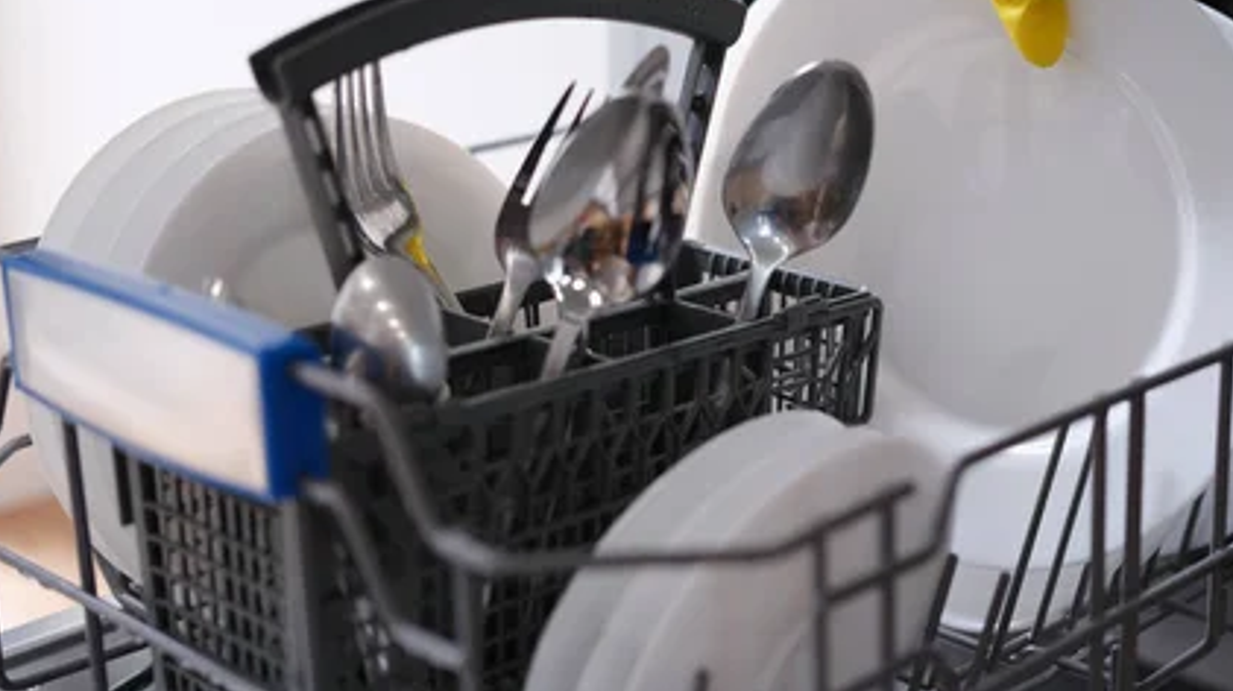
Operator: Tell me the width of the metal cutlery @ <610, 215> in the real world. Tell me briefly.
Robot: 4.6 centimeters, roughly.
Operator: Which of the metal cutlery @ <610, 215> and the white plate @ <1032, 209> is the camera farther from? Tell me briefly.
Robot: The farther one is the white plate.
